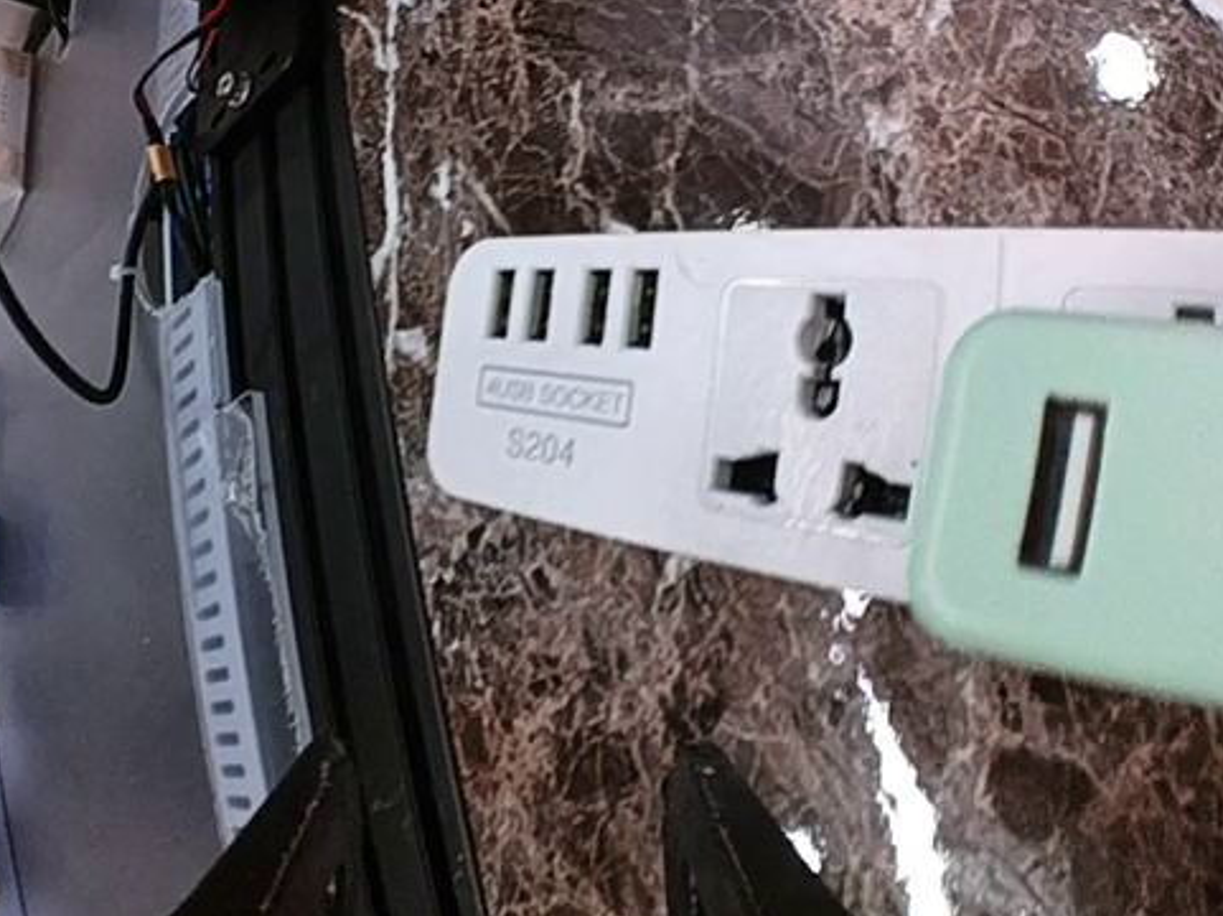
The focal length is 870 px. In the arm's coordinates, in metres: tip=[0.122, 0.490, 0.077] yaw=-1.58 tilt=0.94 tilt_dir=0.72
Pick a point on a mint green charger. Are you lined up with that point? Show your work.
Mint green charger: pixel (1127, 520)
Spot straight below the gripper: (771, 687)
Gap right in the picture: about 0.066 m
Gap up in the picture: about 0.030 m
Picture right, in the arm's axes = (cos(yaw), sin(yaw)) = (cos(-1.58), sin(-1.58)) = (-0.009, -1.000)
Picture up, in the arm's axes = (-sin(yaw), cos(yaw)) = (1.000, -0.009)
Move = gap right * picture right + gap up * picture up = 0.066 * (-0.009, -1.000) + 0.030 * (1.000, -0.009) = (0.029, -0.066) m
Target = tip + move = (0.122, 0.490) + (0.029, -0.066) = (0.151, 0.424) m
Length of the move = sqrt(0.029^2 + (-0.066)^2) = 0.072 m
Lined up (within 0.02 m)? 0.072 >= 0.02, so no
